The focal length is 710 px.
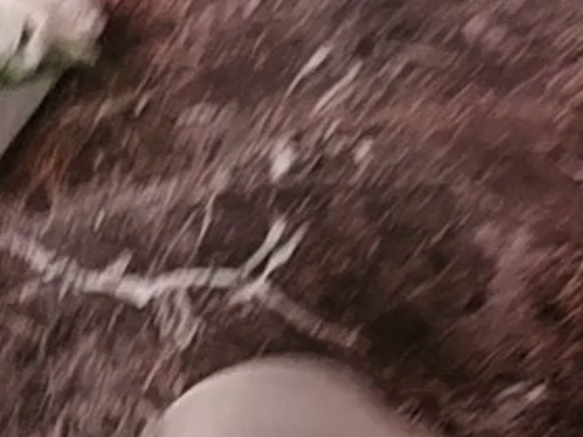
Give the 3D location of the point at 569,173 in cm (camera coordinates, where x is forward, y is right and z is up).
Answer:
(22.0, 9.0, 1.6)

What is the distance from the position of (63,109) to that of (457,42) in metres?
0.18

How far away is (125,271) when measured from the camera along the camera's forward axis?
267 mm

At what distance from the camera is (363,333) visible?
0.22 metres

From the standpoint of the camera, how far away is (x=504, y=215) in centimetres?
22.2

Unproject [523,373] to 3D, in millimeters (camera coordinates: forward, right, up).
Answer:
(199, 68, -46)

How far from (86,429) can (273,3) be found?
0.19 metres

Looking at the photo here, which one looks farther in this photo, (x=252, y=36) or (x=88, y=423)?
(x=252, y=36)

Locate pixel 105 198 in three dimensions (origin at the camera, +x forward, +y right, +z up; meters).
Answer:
(0.286, -0.076, 0.009)

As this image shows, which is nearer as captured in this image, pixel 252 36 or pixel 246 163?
pixel 246 163

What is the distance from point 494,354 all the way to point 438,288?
2.8cm

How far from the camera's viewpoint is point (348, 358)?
0.725 feet

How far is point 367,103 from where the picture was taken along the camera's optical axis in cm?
25.9

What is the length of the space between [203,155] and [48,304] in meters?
0.09

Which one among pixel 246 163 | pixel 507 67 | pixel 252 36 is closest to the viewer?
pixel 507 67

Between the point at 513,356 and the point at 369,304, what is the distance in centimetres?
4.9

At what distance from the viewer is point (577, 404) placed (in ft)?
0.62

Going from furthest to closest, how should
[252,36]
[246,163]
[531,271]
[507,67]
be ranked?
[252,36] > [246,163] > [507,67] > [531,271]

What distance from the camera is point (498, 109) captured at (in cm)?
23.9

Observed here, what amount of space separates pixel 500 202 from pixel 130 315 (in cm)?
13.8

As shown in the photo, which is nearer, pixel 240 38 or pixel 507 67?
pixel 507 67

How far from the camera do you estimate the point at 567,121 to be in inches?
8.96

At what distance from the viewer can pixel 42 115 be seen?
0.32 meters
